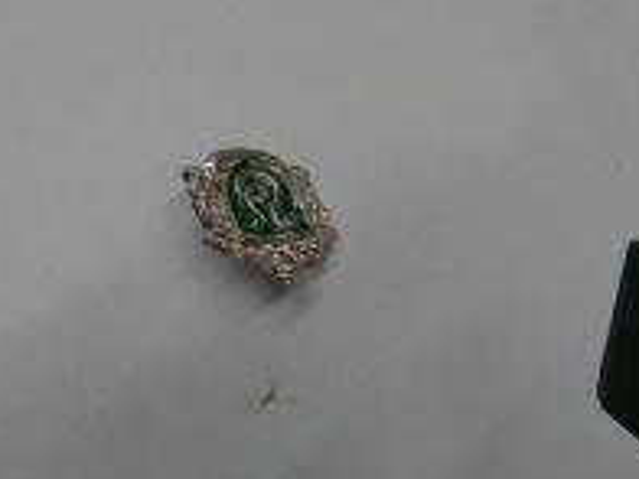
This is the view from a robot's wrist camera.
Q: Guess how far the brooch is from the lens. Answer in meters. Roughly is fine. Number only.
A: 0.17
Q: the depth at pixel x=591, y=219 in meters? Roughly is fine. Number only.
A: 0.18
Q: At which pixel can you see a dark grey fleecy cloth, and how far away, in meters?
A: Not found.
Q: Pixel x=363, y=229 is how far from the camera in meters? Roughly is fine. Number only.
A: 0.18
